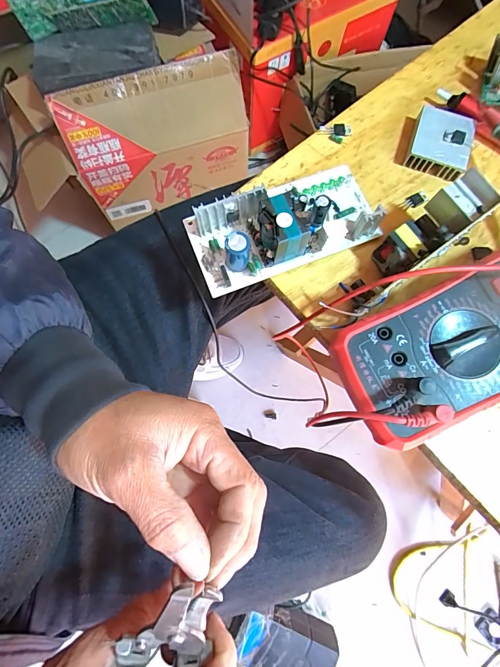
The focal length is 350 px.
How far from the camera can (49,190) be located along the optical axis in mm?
719

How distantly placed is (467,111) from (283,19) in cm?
59.6

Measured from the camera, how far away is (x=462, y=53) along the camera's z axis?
0.349m

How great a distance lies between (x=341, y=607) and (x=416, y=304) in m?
0.732

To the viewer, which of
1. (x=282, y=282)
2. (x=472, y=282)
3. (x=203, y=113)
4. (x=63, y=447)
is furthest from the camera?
(x=203, y=113)

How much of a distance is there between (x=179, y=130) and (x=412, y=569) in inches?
37.09

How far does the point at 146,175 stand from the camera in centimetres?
66.5

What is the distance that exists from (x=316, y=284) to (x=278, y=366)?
548mm

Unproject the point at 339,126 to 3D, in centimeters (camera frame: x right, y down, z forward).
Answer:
(8.0, -18.6, 31.7)

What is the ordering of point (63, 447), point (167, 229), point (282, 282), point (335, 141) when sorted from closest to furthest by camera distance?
point (63, 447)
point (282, 282)
point (335, 141)
point (167, 229)

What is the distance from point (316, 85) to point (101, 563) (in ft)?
3.289

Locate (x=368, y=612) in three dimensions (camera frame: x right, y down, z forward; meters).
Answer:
(0.234, 0.552, 0.703)

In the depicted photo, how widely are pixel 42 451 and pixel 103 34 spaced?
64.2cm

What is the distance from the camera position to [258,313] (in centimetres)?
83.9

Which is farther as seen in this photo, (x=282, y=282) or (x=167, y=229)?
(x=167, y=229)

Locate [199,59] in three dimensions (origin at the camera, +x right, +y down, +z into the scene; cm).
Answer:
(-8.1, -43.8, 56.7)

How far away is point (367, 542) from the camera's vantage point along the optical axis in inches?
15.40

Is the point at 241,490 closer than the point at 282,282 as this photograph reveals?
Yes

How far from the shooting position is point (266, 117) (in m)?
0.866

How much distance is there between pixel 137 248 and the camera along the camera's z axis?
36.8 centimetres

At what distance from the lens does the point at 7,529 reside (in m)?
0.248

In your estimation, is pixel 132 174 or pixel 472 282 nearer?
pixel 472 282

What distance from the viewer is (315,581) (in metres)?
0.373
